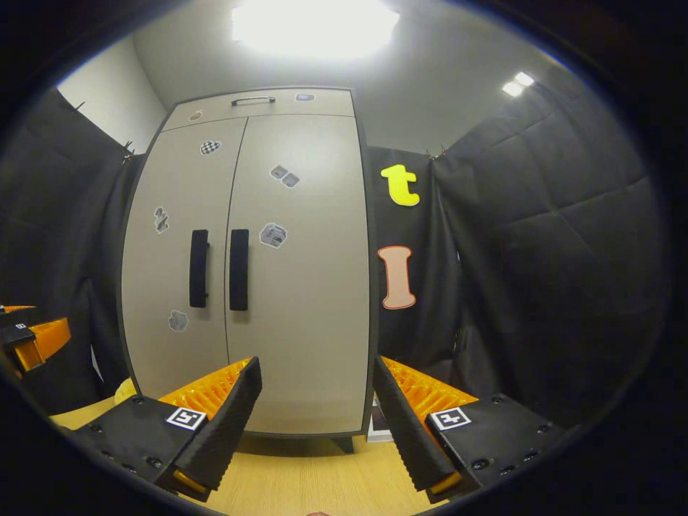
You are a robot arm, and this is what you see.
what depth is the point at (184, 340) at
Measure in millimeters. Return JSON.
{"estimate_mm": 318}

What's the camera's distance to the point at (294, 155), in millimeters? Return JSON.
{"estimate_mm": 404}

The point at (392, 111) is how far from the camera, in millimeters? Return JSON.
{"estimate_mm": 1178}

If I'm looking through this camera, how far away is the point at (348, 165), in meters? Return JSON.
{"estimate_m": 0.415}

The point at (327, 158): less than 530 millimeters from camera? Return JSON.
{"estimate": true}

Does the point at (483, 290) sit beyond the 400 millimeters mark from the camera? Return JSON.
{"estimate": true}

